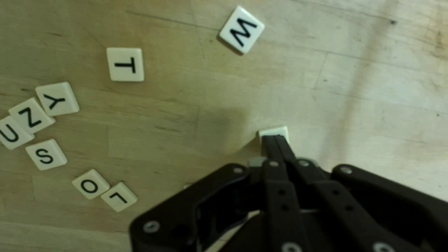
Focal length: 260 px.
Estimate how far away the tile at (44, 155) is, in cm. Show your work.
Physical size ≈ 2.0 cm
Edge pixels: (32, 159), (61, 150)
Size in the image = √((61 − 32)² + (159 − 150)²) = 30 px
Depth = focal length × physical size ÷ size in the image = 260 × 2.0 ÷ 30 = 17.3 cm
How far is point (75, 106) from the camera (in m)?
0.156
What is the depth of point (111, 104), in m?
0.160
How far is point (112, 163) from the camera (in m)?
0.178
